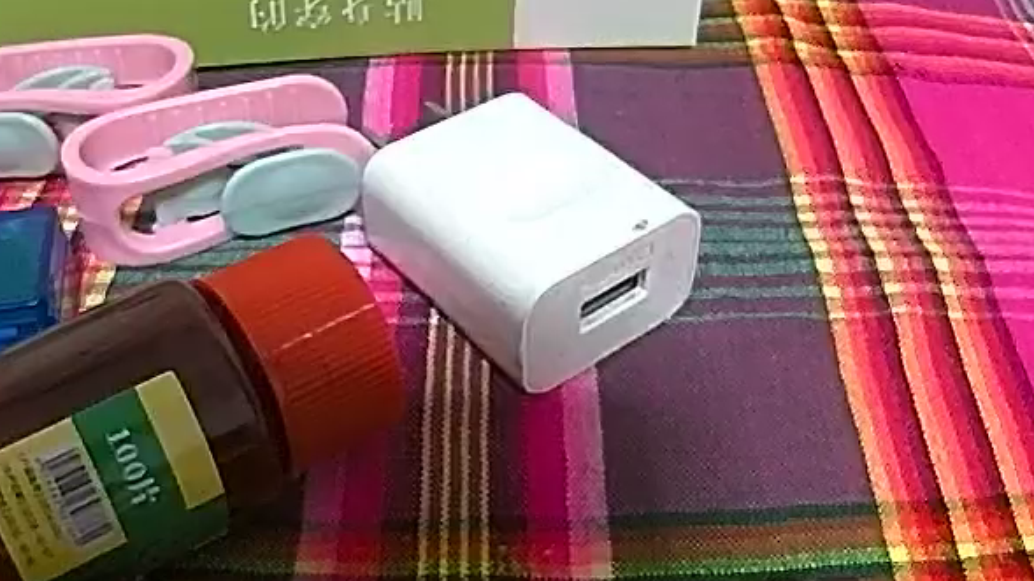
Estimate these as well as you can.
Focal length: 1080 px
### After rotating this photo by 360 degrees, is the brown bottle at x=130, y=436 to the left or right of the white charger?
left

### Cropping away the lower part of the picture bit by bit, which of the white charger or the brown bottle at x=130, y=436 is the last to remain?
the white charger

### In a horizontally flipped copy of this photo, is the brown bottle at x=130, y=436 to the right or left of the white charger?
right

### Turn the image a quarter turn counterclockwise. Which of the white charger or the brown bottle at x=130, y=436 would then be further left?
the white charger

